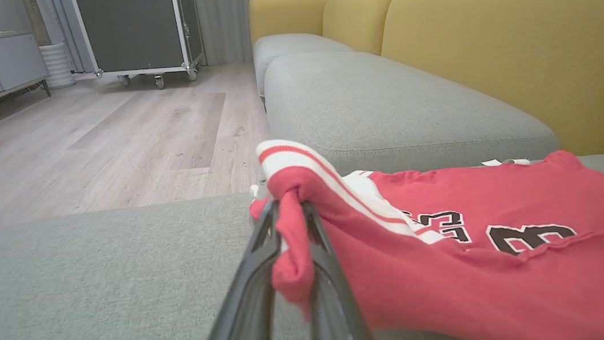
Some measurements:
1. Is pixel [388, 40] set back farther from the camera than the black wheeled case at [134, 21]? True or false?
False
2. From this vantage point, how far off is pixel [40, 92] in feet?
7.4 feet
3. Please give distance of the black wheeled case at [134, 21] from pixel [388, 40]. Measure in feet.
5.9 feet
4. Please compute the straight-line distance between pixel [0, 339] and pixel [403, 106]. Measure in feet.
2.2 feet
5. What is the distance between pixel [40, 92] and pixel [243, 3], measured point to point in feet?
7.0 feet
